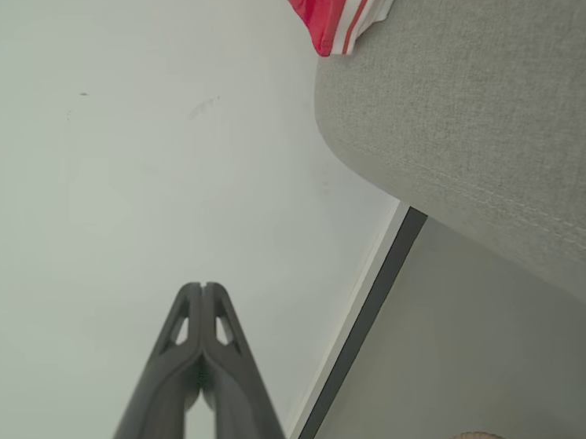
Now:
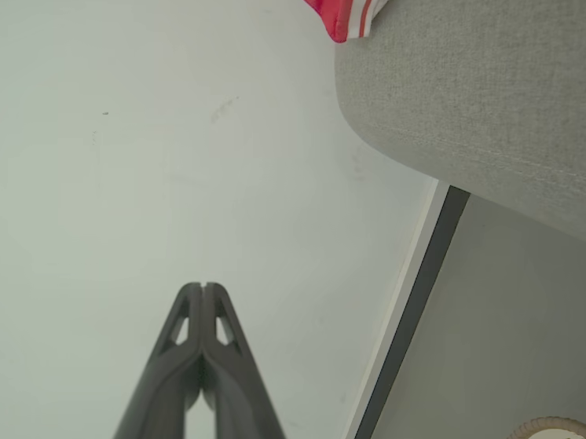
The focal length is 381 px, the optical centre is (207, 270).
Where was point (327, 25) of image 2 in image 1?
[313, 38]
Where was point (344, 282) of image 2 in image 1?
[302, 290]
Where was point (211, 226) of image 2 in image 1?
[179, 221]
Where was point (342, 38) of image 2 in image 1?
[326, 53]
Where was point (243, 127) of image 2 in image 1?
[221, 127]
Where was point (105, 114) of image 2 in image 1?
[83, 94]
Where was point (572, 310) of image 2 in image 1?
[506, 336]
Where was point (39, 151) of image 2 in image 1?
[9, 123]
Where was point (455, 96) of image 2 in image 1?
[424, 120]
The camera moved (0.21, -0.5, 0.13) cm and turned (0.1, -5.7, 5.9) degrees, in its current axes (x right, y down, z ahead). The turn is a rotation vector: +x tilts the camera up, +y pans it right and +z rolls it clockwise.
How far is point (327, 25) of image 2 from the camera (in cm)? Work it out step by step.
Match in image 1: (313, 38)
Lens distortion: small
Corrected for the turn = (313, 38) rotated by (-0.1, 5.7, -5.9) degrees = (329, 20)
Parallax in y = 20 - 25 = -5 px, too small to triangulate
Depth ~ 30.2 cm
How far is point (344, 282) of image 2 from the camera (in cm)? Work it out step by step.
Match in image 1: (302, 290)
Lens distortion: small
Corrected for the turn = (302, 290) rotated by (-0.1, 5.7, -5.9) degrees = (345, 279)
Parallax in y = 279 - 282 = -3 px, too small to triangulate
Depth ~ 69.0 cm
